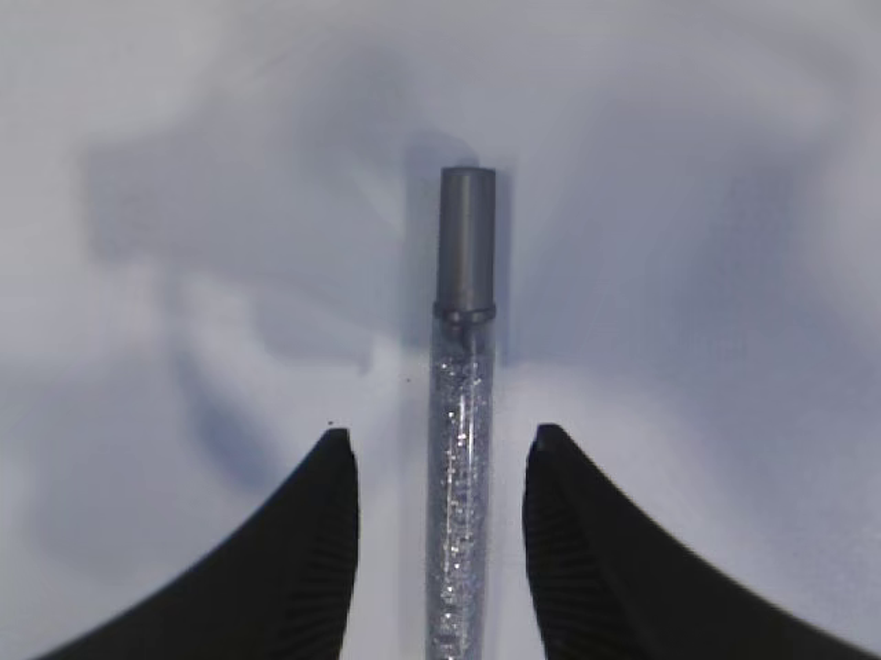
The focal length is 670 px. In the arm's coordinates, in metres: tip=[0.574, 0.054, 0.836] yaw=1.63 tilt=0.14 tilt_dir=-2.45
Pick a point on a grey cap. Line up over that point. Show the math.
Grey cap: at (467, 245)
Going straight down, the gripper lands at: (444, 378)
Error right in the image ≈ 0.005 m
Error up in the image ≈ 0.029 m
Image right, in the arm's axes = (cos(yaw), sin(yaw)) = (cos(1.63), sin(1.63)) = (-0.059, 0.998)
Image up, in the arm's axes = (-sin(yaw), cos(yaw)) = (-0.998, -0.059)
Move = error right × image right + error up × image up = 0.005 × (-0.059, 0.998) + 0.029 × (-0.998, -0.059) = (-0.029, 0.003) m
Goal = tip + move = (0.574, 0.054) + (-0.029, 0.003) = (0.545, 0.057) m
Length of the move = √((-0.029)² + 0.003²) = 0.029 m
Lined up before the move (within 0.02 m)? 0.029 ≥ 0.02, so no
